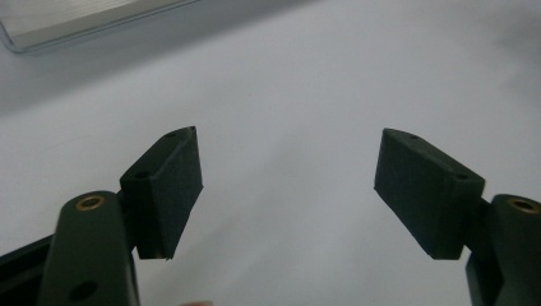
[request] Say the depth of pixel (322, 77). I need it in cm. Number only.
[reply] 22.1
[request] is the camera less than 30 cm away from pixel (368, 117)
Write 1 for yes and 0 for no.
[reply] 1
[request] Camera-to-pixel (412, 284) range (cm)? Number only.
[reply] 15.3
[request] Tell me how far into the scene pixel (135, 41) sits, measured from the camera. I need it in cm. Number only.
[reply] 20.6
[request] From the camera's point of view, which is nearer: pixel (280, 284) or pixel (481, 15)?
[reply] pixel (280, 284)
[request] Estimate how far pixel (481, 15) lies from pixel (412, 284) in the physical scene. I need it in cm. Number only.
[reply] 32.4
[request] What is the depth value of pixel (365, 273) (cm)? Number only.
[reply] 15.1
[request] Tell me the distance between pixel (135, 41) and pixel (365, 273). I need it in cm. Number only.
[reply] 22.1
